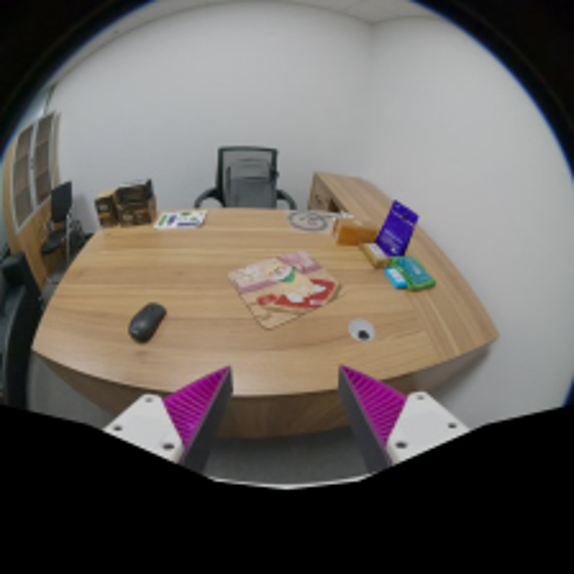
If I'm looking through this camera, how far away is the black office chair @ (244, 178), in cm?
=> 131.8
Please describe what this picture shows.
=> The picture shows a wide-angle view of an office with a large desk holding a mouse, an illustrated mat and several boxes, with a chair behind it and two gripper fingers in the foreground.
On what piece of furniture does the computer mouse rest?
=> The computer mouse rests on the wooden desk.
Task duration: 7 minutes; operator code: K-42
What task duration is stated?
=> 7 minutes
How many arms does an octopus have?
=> An octopus has eight arms.
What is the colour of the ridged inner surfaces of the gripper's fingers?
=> The ridged inner surfaces of the gripper's fingers are magenta.
